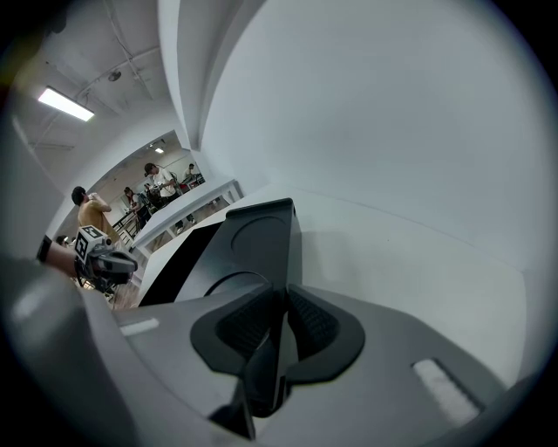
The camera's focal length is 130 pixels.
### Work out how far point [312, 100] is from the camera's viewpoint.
212 millimetres.

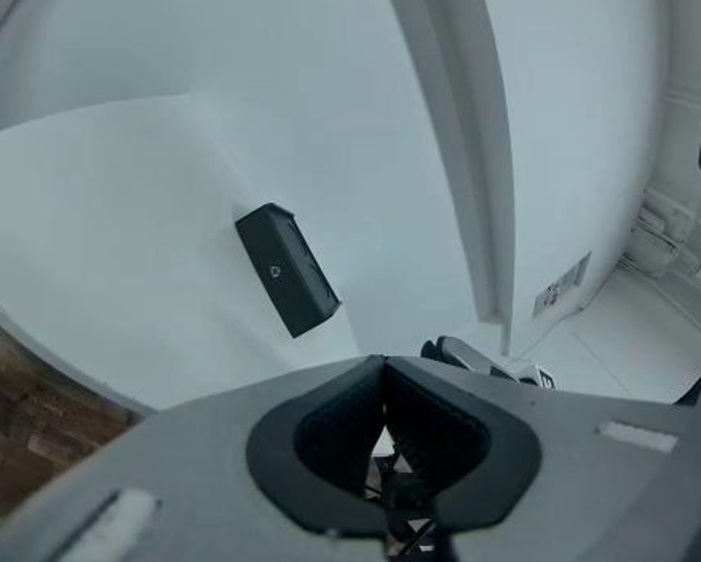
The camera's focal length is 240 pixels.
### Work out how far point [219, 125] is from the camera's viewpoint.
484 millimetres.

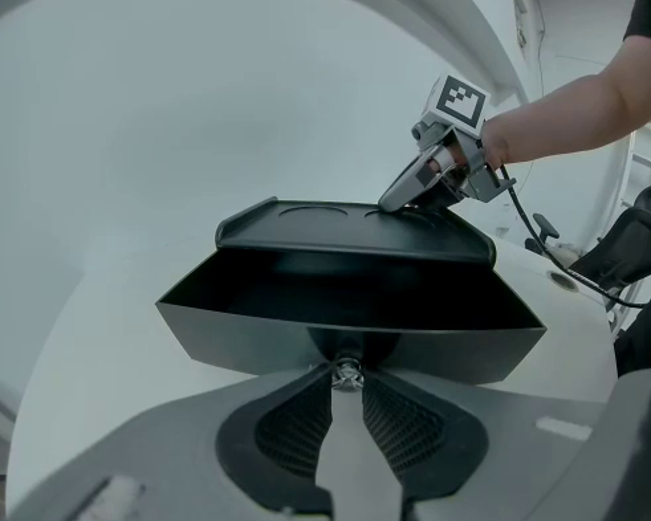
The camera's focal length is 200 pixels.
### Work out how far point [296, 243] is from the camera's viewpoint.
163 millimetres.

